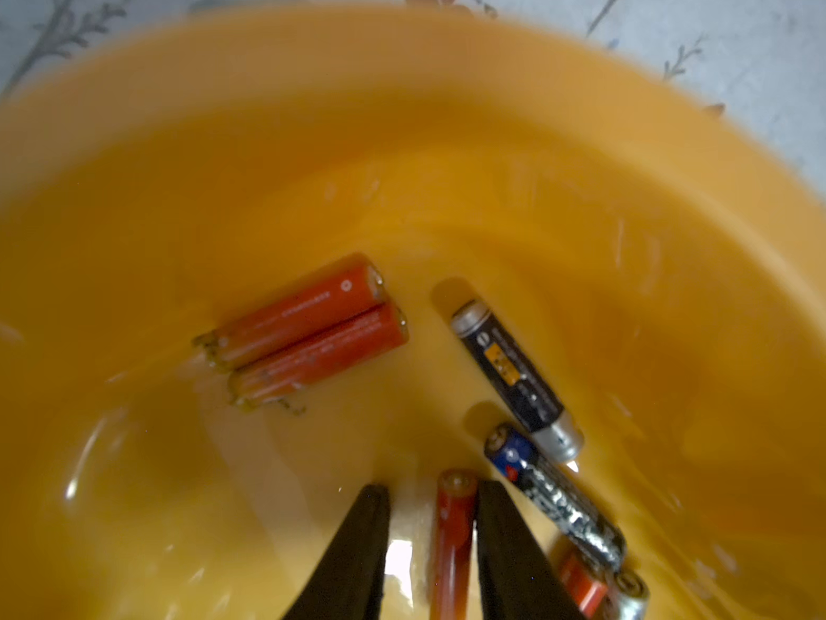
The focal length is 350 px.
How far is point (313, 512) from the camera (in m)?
0.087
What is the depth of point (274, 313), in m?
0.077
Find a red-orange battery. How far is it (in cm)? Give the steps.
Position in the image: (376, 331)
Opposite edges: (233, 395), (405, 319)
Span in pixels = sqrt((405 - 233)^2 + (395 - 319)^2) = 188 px
Real span: about 4.2 cm
Distance from the camera = focal length * real span / span in pixels = 350 * 4.2 / 188 = 7.8 cm
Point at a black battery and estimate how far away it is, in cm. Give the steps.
Position in the image: (537, 407)
Opposite edges: (462, 306), (573, 458)
Span in pixels = sqrt((573 - 462)^2 + (458 - 306)^2) = 188 px
Real span: about 4.2 cm
Distance from the camera = focal length * real span / span in pixels = 350 * 4.2 / 188 = 7.8 cm
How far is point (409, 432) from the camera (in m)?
0.085
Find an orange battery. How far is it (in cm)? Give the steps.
Position in the image: (347, 294)
Opposite edges: (208, 358), (381, 277)
Span in pixels = sqrt((381 - 208)^2 + (358 - 277)^2) = 191 px
Real span: about 4.3 cm
Distance from the camera = focal length * real span / span in pixels = 350 * 4.3 / 191 = 7.9 cm
